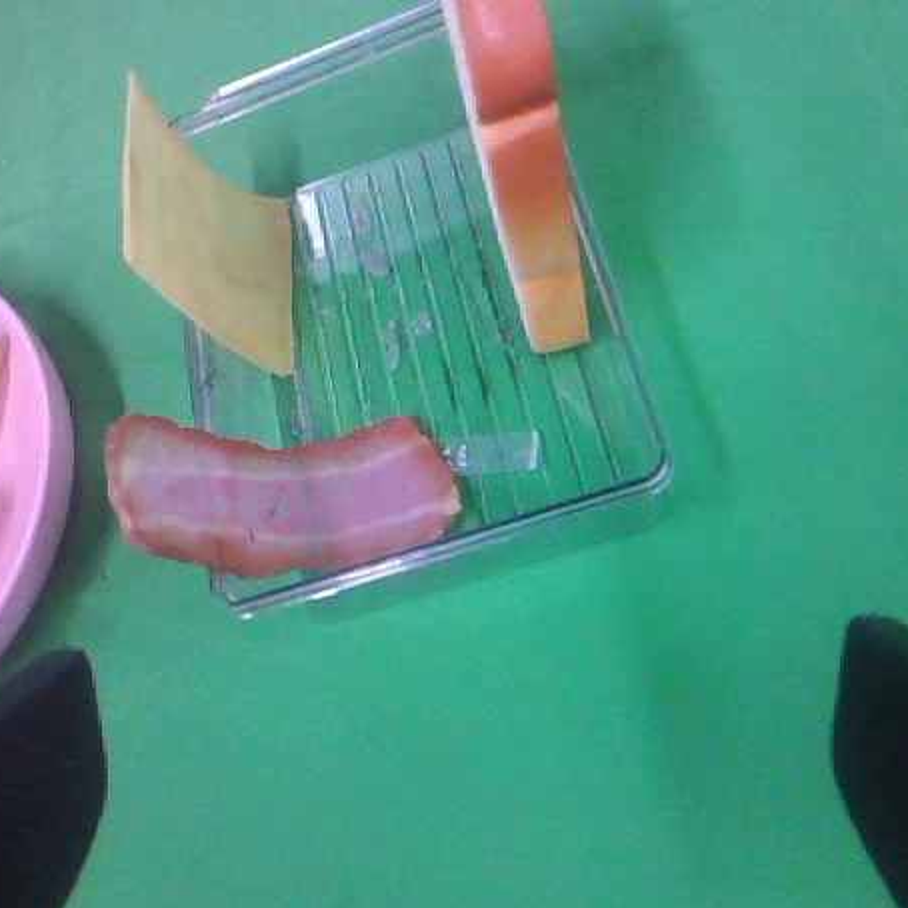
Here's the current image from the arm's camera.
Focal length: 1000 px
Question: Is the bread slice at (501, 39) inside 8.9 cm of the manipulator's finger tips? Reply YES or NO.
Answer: NO

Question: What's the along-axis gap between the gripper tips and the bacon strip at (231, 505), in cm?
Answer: Projected onto the approach axis, the distance from the fingertips to the bacon strip at (231, 505) comes to 16.8 cm.

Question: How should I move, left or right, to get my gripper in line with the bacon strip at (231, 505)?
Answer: The bacon strip at (231, 505) is positioned to the gripper's left.

